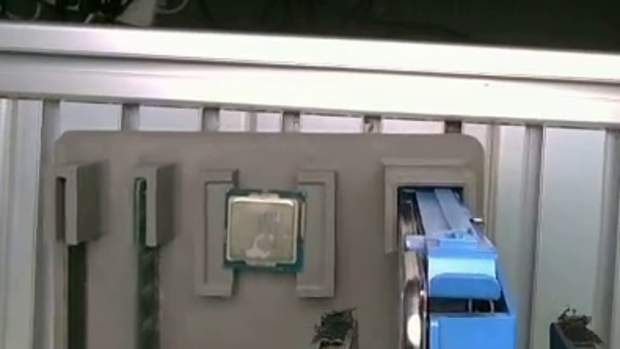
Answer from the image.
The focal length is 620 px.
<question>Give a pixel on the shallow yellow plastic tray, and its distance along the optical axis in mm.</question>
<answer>I can't spot any shallow yellow plastic tray.</answer>
